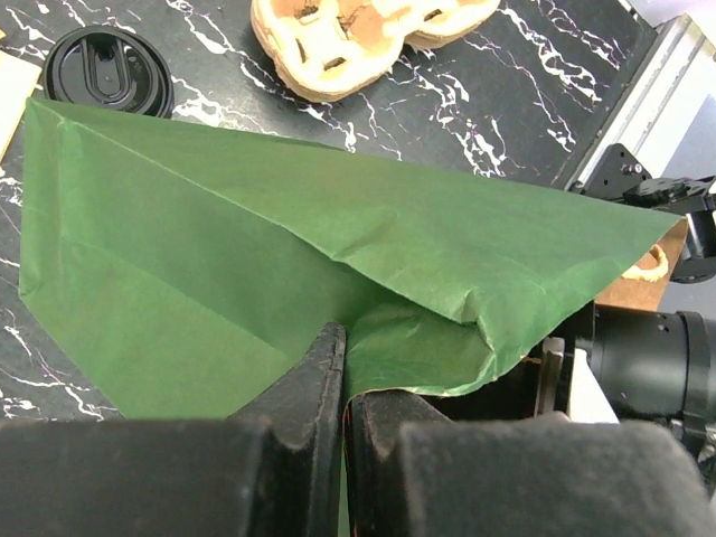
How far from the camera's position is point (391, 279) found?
4.42 inches

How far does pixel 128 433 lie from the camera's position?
0.032 meters

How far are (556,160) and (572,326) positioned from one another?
391mm

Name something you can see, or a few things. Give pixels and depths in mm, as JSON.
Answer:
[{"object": "empty pulp cup carrier", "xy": [368, 28], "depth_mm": 398}, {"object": "loose black lid", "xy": [105, 73], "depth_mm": 349}, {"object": "marbled table", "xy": [514, 101], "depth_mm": 498}]

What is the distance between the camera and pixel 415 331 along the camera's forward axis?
11.4 cm

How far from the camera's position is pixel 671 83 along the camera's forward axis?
573 millimetres

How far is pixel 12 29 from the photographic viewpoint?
1.154 ft

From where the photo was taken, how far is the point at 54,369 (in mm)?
360

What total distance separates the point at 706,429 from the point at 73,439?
0.637 feet

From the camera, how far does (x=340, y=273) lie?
130 mm

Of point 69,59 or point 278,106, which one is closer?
point 69,59

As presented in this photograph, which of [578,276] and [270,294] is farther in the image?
[270,294]

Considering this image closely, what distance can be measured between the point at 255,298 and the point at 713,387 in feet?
0.517

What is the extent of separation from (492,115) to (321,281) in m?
0.416

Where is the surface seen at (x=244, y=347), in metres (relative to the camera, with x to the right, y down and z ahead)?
(-0.038, 0.026, 0.162)

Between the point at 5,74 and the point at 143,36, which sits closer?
the point at 5,74

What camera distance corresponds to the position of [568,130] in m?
0.522

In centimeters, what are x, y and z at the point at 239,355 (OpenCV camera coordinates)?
(-4.0, 2.9, 16.2)
